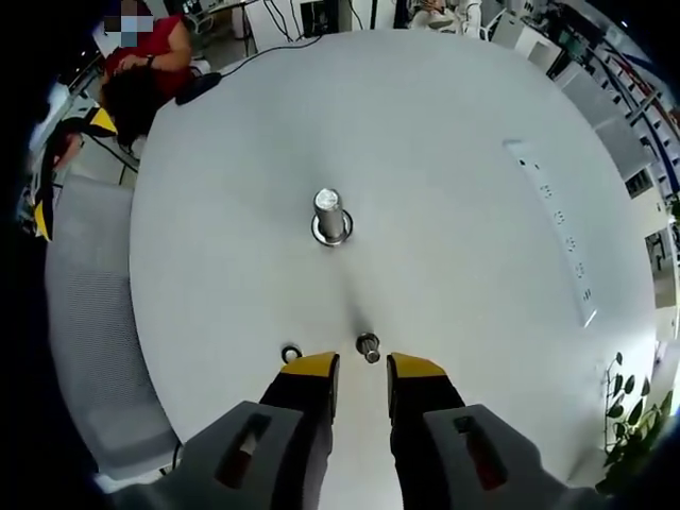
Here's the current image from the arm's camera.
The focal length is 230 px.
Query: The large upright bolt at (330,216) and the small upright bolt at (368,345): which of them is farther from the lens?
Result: The small upright bolt.
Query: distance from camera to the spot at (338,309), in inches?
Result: 7.6 in.
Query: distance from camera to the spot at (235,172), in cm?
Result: 22.9 cm.
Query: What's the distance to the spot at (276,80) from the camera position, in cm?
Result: 27.5 cm.
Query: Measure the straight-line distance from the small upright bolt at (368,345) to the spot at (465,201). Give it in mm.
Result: 179 mm.
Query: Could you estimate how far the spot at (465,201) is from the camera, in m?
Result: 0.218 m.
